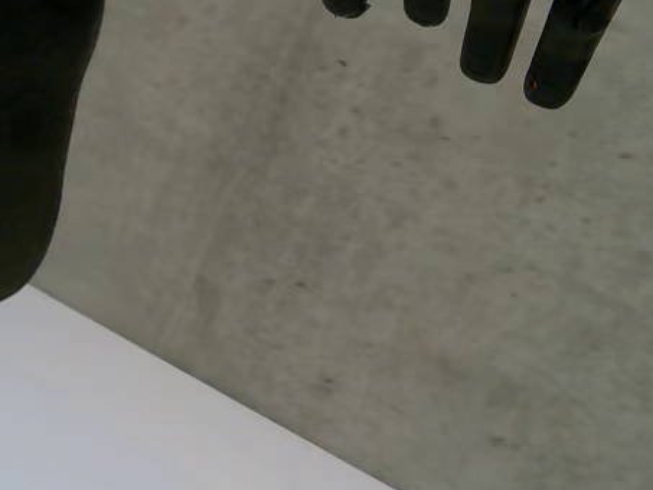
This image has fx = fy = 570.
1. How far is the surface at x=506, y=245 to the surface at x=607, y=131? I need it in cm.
15.7 cm
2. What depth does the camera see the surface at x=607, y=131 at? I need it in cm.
59.3 cm
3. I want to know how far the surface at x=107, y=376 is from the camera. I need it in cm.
63.2 cm
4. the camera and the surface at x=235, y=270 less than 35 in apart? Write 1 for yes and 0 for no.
1
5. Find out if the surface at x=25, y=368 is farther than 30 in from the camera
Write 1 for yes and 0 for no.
0
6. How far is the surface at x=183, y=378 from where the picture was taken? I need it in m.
0.707 m
